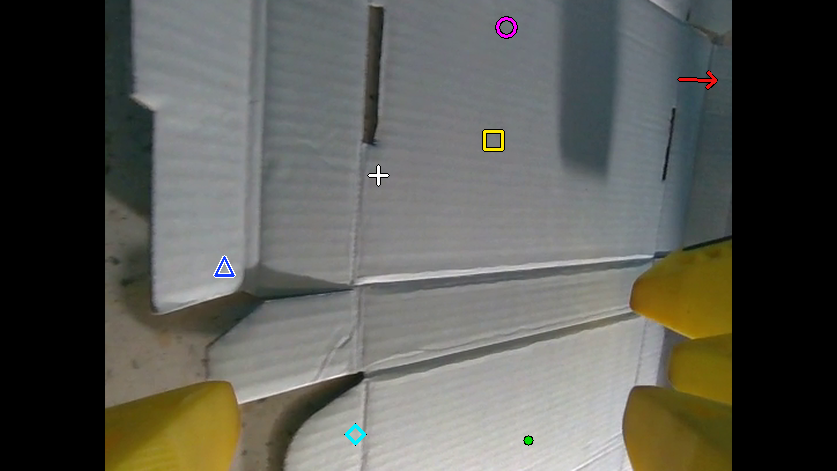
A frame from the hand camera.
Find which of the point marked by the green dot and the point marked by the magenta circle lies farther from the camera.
The point marked by the green dot.
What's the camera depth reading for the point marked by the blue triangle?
~121 millimeters.
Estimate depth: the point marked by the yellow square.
~173 millimeters.
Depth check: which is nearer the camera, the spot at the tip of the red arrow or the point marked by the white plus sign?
The point marked by the white plus sign.
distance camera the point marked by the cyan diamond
~154 millimeters.
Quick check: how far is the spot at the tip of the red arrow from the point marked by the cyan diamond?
~296 millimeters.
